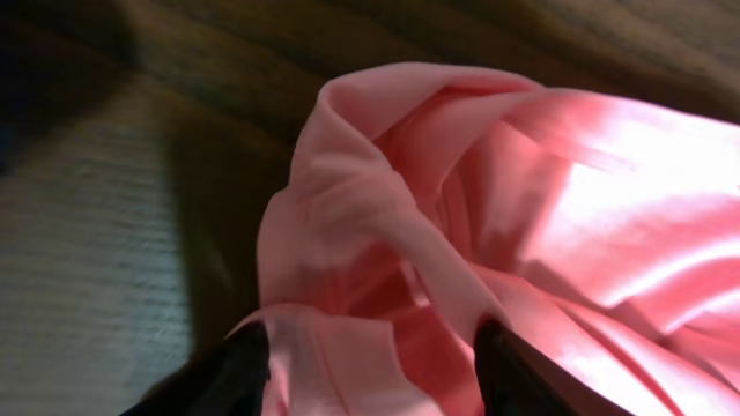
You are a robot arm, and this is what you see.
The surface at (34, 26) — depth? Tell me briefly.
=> The surface at (34, 26) sits about 8.0 cm away.
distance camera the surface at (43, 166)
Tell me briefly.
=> Approximately 8.5 cm.
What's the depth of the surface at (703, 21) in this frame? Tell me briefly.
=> Roughly 11.5 cm from the viewpoint.
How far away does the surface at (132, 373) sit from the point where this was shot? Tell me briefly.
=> Close to 9.9 cm.
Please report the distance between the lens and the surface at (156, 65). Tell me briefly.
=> It's 8.6 cm away.
